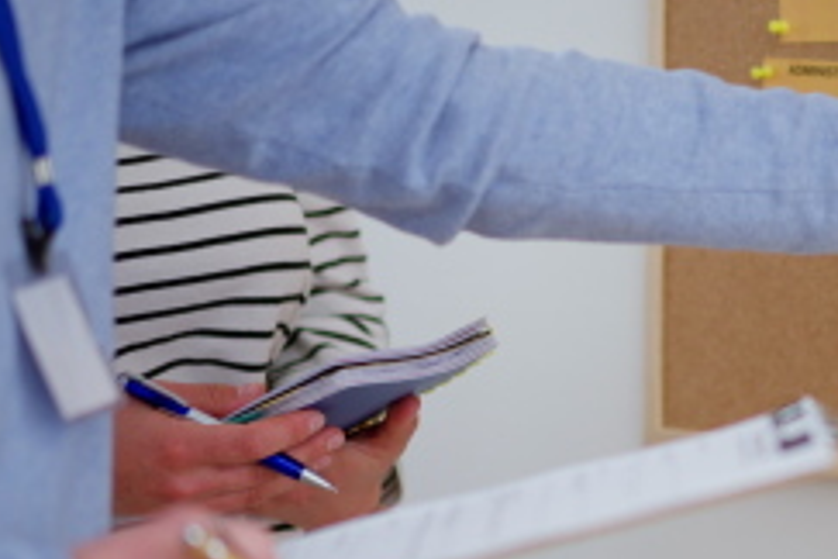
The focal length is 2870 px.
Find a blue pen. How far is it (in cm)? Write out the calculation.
Pixel: (205, 419)
Edges: (122, 377), (336, 491)
Span in pixels = √((336 - 122)² + (491 - 377)²) = 242 px
Real span ≈ 14.5 cm
Distance = focal length × real span / span in pixels = 2870 × 14.5 / 242 = 172.0 cm
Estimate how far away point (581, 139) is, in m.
1.552
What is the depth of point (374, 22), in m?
1.547
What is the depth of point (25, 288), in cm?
132.6
